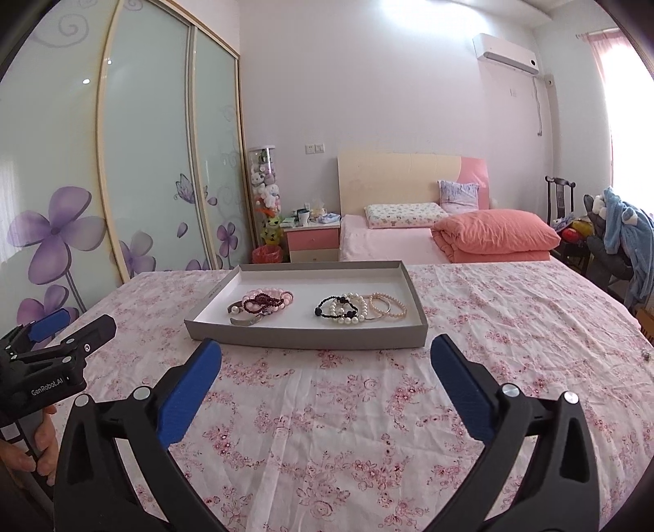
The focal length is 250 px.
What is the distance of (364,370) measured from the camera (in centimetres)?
26.2

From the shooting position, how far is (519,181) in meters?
2.041

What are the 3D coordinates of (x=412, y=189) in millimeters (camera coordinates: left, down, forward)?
(-783, -696, 2140)

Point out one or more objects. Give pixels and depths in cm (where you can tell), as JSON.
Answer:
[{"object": "silver bangle", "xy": [243, 321]}, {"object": "shallow grey tray", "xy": [303, 340], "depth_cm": 29.3}]

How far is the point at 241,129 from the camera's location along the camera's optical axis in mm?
2070

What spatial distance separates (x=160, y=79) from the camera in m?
0.907

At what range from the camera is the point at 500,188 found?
6.918 feet

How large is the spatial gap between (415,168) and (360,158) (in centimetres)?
51.7

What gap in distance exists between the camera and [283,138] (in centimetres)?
212.4

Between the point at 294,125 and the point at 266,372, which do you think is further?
the point at 294,125

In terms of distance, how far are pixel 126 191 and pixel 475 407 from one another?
1326 millimetres

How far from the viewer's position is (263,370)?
273 millimetres

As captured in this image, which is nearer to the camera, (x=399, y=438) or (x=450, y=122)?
(x=399, y=438)

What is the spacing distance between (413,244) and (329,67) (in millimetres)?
1817

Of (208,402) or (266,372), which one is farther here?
(266,372)

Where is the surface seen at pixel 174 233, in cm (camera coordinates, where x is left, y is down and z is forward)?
(88.7, -19.0, 127.3)

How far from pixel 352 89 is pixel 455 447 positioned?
249.2 cm

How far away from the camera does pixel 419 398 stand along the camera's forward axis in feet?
0.705
